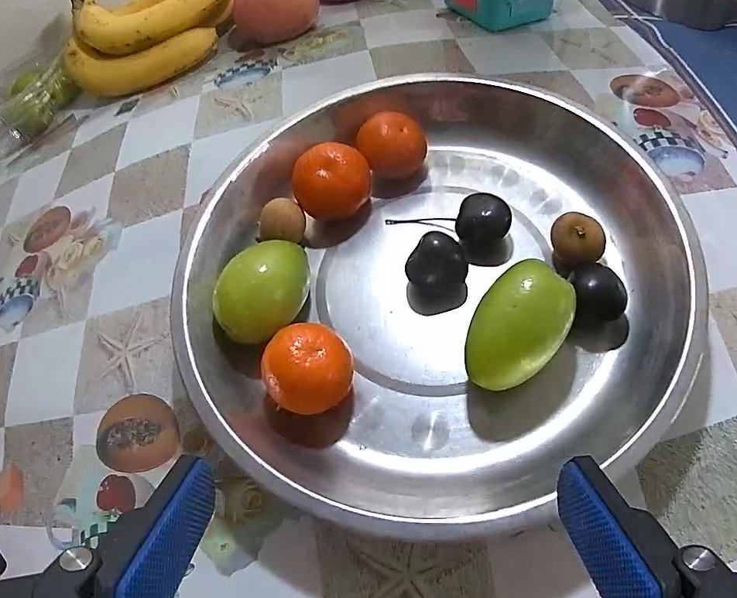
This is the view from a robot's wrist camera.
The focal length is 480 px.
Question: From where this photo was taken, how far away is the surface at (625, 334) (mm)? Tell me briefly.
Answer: About 184 mm.

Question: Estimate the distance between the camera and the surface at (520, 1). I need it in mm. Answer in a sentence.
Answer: Its depth is about 293 mm.

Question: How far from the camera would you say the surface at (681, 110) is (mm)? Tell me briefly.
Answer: 247 mm from the camera.

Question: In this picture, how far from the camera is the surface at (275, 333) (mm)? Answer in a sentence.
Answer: Its depth is about 188 mm.

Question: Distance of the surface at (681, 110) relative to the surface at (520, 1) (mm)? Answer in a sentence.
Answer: That's roughly 142 mm.

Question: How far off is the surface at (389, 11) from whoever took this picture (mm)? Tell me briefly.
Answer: About 352 mm.

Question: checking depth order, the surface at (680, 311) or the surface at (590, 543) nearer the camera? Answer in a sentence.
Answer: I'd say the surface at (590, 543).

